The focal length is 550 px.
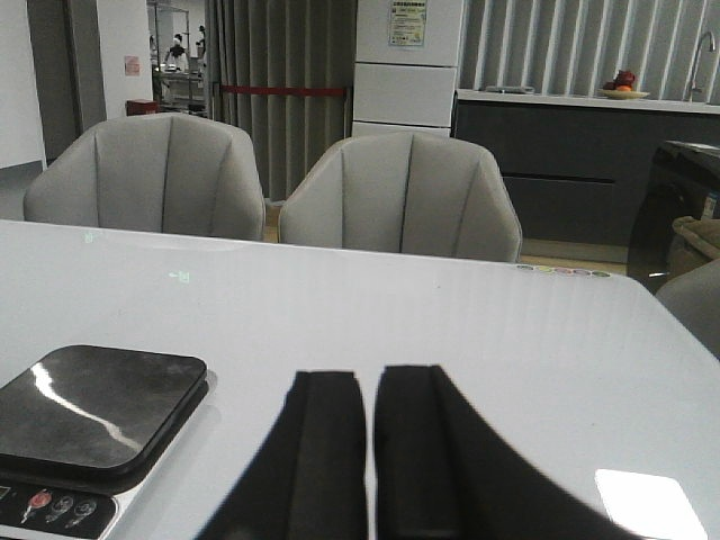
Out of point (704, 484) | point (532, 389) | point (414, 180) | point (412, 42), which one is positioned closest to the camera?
point (704, 484)

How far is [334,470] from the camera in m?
0.089

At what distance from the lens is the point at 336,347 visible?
0.592m

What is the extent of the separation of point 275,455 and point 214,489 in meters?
0.329

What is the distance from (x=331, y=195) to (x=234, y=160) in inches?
8.52

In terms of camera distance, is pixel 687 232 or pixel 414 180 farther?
pixel 687 232

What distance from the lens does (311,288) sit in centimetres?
74.7

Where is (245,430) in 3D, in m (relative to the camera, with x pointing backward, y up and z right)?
(-0.447, -0.139, -0.089)

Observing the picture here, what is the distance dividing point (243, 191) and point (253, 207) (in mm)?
44

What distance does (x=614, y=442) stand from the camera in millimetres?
465

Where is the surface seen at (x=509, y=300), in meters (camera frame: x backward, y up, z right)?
(-0.744, -0.059, 0.204)

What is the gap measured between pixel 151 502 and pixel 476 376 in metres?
0.318

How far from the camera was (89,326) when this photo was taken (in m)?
0.608

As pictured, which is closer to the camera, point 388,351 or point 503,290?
point 388,351

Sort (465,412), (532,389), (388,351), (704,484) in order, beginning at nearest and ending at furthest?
(465,412) < (704,484) < (532,389) < (388,351)

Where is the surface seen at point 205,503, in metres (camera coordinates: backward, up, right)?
(-0.371, -0.164, -0.100)

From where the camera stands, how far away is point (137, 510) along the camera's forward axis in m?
0.361

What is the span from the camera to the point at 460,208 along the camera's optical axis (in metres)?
1.123

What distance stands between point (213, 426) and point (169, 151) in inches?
35.92

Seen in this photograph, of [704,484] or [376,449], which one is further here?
[704,484]

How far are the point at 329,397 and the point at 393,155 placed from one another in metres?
1.106

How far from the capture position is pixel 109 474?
0.346m

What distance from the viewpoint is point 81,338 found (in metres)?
0.582
